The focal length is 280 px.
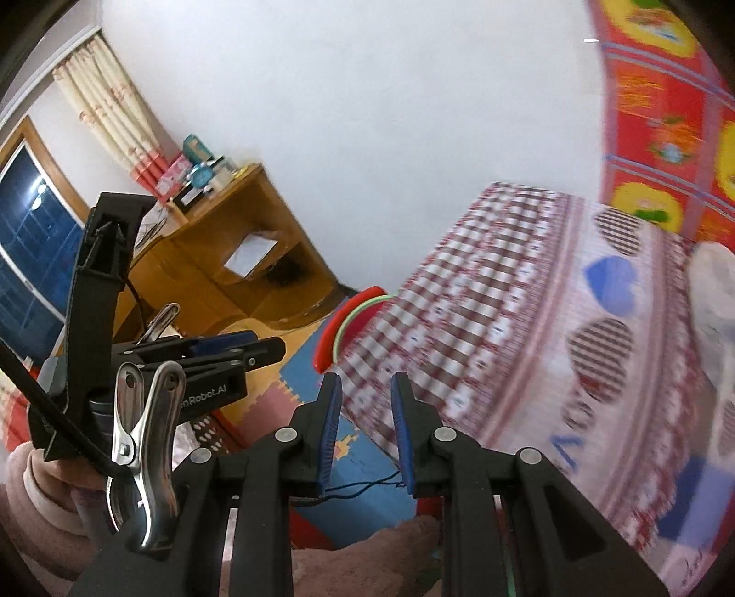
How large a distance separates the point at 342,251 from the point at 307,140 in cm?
49.4

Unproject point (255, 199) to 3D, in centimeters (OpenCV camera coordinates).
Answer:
(-47.8, -46.1, 107.4)

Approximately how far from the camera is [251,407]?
127.1 centimetres

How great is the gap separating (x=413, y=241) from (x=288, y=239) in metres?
0.625

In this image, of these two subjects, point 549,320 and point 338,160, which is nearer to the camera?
point 549,320

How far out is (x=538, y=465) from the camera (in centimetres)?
6.1

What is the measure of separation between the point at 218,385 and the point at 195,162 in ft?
4.855

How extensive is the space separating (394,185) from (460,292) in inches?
14.57

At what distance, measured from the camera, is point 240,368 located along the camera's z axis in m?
0.145

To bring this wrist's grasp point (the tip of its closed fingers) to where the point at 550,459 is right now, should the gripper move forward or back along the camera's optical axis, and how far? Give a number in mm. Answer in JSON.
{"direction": "forward", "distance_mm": 30}

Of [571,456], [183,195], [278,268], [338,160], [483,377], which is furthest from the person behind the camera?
[278,268]

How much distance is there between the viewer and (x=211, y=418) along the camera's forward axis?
98.1cm

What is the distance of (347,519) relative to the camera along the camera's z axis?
811mm

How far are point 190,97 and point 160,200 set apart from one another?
0.759 m

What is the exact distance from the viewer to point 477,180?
410mm

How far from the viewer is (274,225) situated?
116.8 centimetres

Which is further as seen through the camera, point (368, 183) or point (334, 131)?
point (368, 183)

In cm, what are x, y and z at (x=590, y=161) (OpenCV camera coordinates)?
(28.3, -18.7, 24.0)

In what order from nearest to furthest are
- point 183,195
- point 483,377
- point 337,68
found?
point 483,377
point 337,68
point 183,195

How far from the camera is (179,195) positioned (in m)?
0.963

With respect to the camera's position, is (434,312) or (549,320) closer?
(549,320)

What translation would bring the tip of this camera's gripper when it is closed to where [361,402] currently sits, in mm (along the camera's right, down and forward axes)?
(-7, 50, 125)

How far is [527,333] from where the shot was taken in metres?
0.230

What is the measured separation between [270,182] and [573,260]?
1000 mm

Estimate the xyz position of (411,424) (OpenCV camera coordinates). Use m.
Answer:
(0.014, 0.038, 0.088)

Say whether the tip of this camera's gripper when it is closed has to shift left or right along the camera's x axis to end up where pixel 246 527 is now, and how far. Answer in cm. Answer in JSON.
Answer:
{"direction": "left", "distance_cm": 2.8}

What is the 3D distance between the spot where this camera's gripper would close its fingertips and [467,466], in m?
0.070
